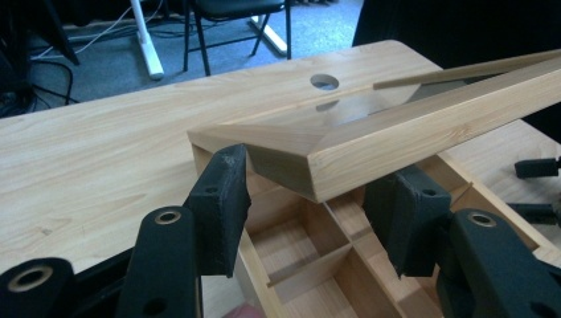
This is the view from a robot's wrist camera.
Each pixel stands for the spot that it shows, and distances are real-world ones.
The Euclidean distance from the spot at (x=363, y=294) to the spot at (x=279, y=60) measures 62 inches.
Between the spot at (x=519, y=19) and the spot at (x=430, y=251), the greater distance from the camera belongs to the spot at (x=519, y=19).
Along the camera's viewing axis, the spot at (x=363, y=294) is 9 inches out.
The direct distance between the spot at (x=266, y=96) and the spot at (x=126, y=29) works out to 66 inches.
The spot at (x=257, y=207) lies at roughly 10 inches from the camera.
